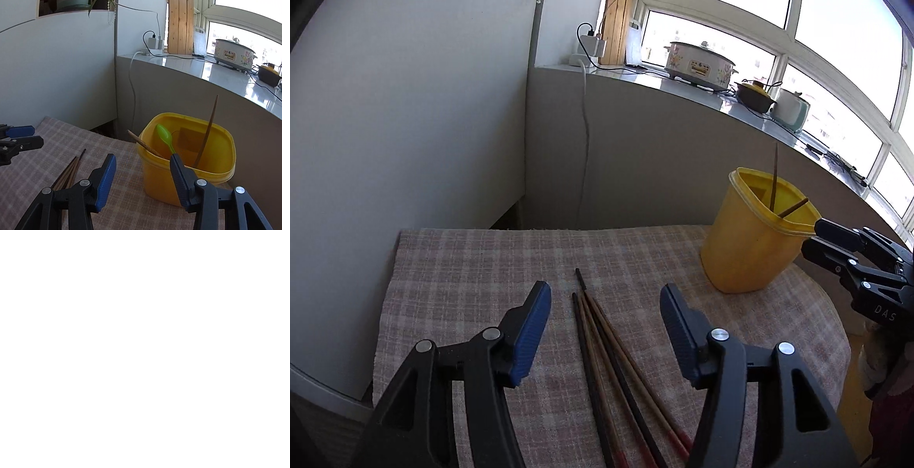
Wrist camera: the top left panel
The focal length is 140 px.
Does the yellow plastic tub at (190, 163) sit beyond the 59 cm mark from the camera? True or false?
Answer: False
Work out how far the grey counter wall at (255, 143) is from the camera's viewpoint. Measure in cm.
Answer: Roughly 21.6 cm
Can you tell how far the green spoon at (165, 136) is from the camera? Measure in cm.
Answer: Roughly 22.5 cm
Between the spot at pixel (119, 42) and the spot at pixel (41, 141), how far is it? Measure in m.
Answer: Roughly 0.475 m
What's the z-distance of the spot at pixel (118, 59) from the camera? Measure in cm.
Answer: Roughly 51.5 cm
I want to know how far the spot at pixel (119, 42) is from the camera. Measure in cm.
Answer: Roughly 49.3 cm
